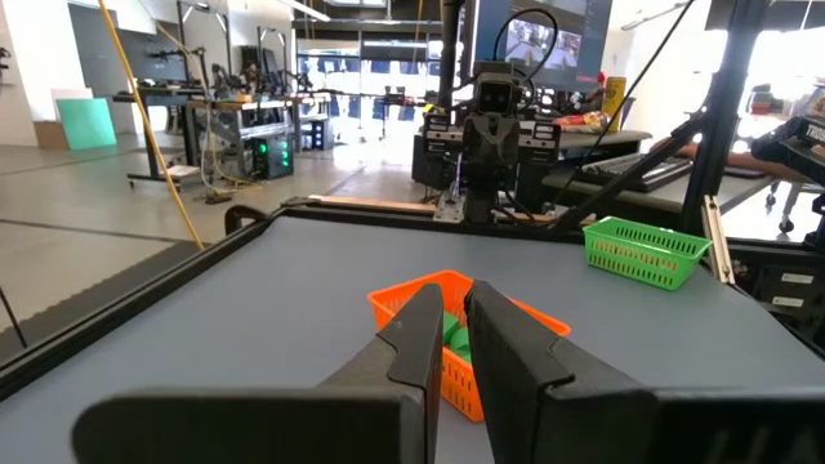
Measure the sideways offset of the orange tray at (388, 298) from the jaws. Give it in metres. Digits only. Use signs: + is right.
-0.037
Robot, how far forward along the gripper's axis is the orange tray from your fingertips? Give it in metres. Digits only.
0.261
